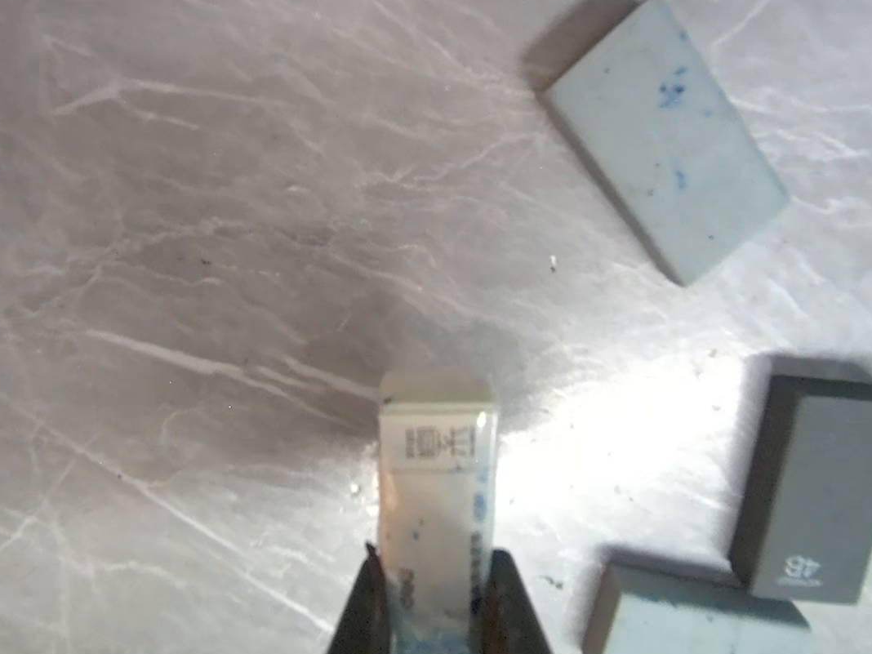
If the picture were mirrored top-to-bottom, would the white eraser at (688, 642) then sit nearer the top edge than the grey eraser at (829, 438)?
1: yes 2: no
1

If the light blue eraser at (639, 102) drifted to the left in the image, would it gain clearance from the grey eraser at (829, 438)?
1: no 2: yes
2

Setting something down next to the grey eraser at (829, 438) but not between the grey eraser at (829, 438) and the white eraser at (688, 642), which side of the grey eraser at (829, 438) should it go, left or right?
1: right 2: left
1

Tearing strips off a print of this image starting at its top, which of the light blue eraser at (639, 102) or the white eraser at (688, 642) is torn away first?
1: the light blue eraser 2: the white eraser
1

